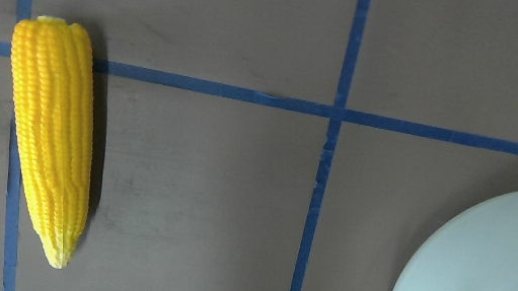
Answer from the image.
[INFO] camera depth of the corn: 30.5cm.
[INFO] longest side of the corn: 18.2cm.
